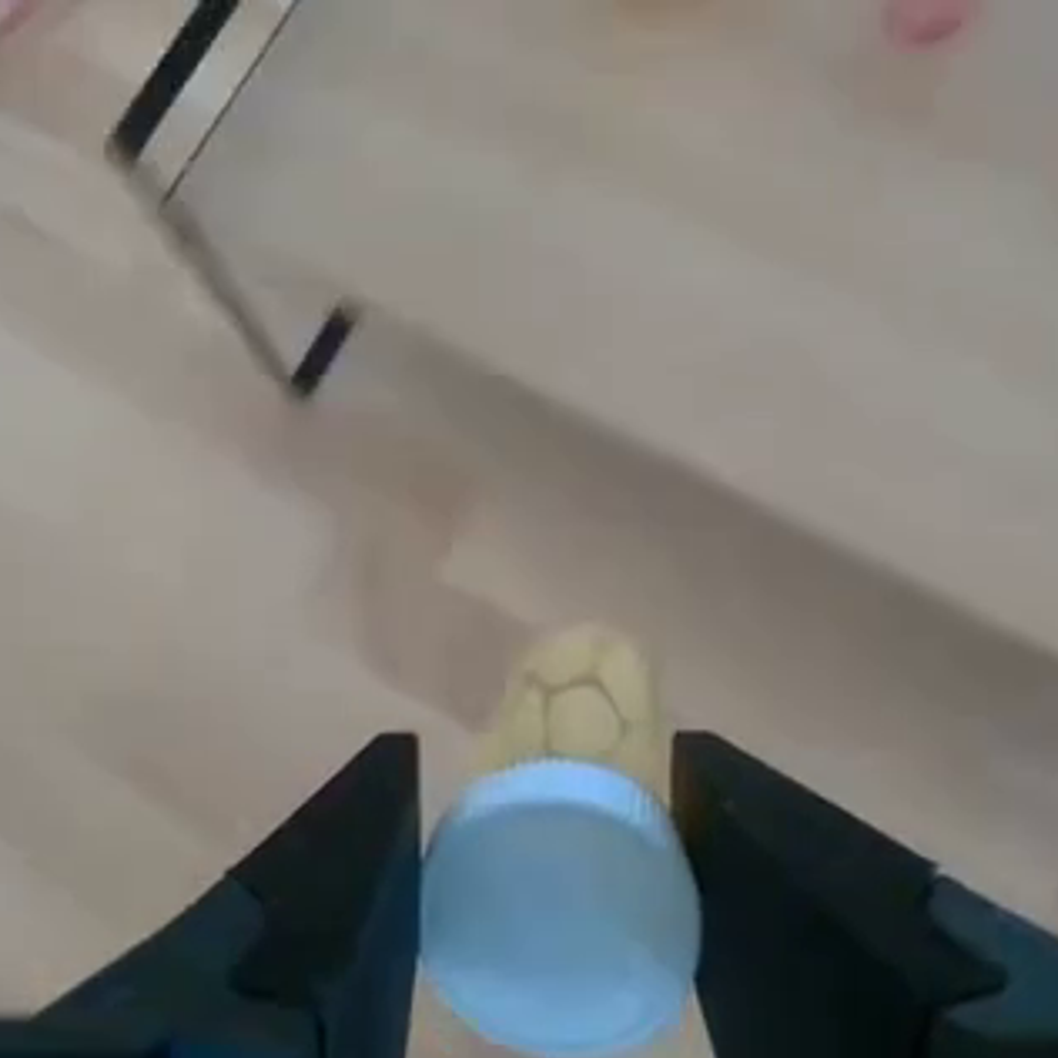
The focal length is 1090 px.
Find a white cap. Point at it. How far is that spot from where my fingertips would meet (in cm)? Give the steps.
Where the fingertips would meet: pixel (555, 788), depth ≈ 10.9 cm
White cap: pixel (560, 888), depth ≈ 9.3 cm
Ahead = object depth - fingertip depth = 9.3 - 10.9 = -1.6 cm
Right of the fingertips ≈ -0.1 cm
Down from the fingertips ≈ 0.6 cm
Distance = √(ahead² + right² + down²) = √((-1.6)² + (-0.1)² + 0.6²) = 1.7 cm
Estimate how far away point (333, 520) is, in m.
0.460
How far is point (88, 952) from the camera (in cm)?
43.9
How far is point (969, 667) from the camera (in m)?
0.404
